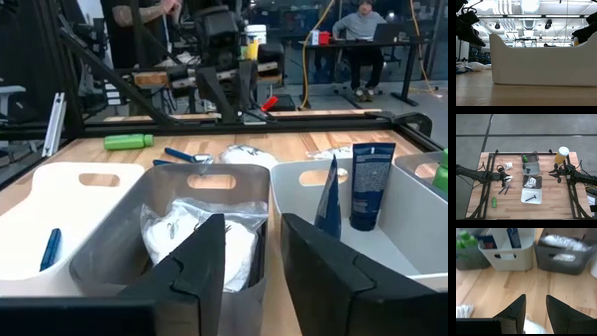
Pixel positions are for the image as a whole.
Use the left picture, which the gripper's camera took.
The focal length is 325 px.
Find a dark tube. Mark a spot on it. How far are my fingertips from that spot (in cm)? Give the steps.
Where the fingertips would meet: at (259, 231), depth ≈ 10.9 cm
Dark tube: at (369, 184), depth ≈ 35.5 cm
Ahead = object depth - fingertip depth = 35.5 - 10.9 = 24.6 cm
Right of the fingertips ≈ 14.5 cm
Down from the fingertips ≈ -1.0 cm
Total distance = √(ahead² + right² + down²) = √(24.6² + 14.5² + (-1.0)²) = 28.6 cm
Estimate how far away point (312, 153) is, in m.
0.606
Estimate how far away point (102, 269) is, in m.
0.261
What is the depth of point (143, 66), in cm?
180.2
